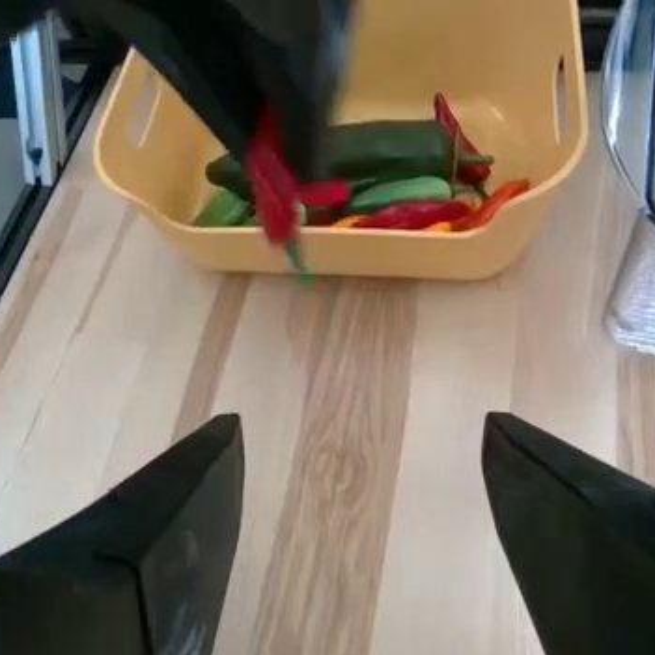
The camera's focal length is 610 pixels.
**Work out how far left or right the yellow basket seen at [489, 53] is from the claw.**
8.5 centimeters to the right.

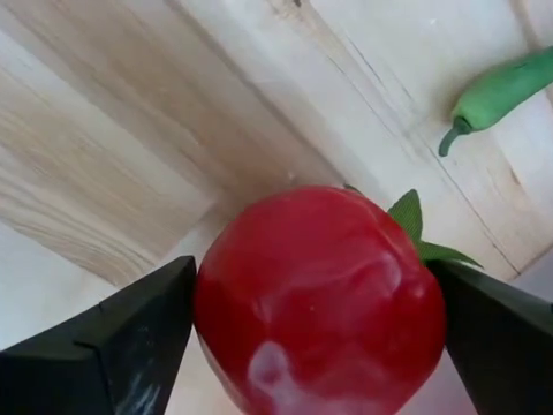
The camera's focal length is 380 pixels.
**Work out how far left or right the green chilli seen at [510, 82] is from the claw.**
6.9 centimeters to the right.

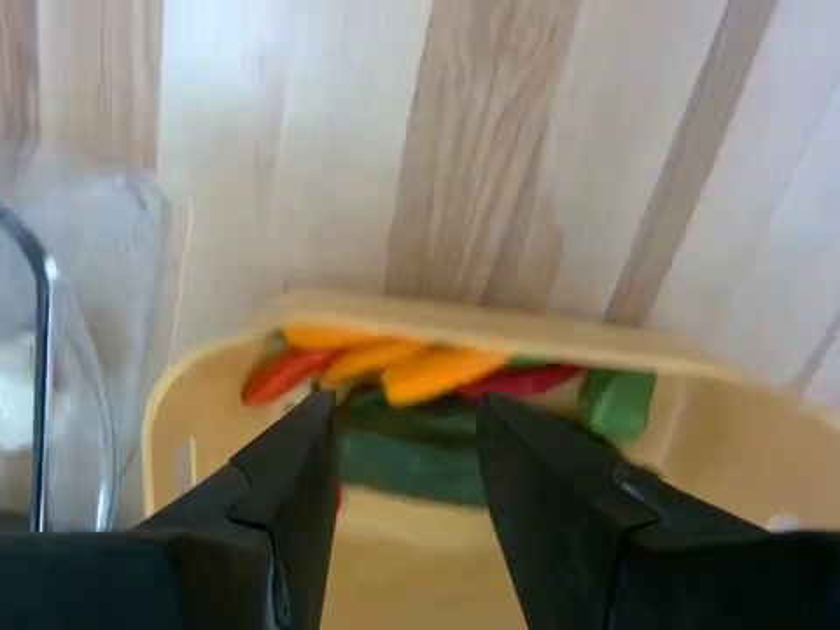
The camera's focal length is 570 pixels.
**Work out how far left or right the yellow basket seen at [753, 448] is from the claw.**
12.4 centimeters to the right.

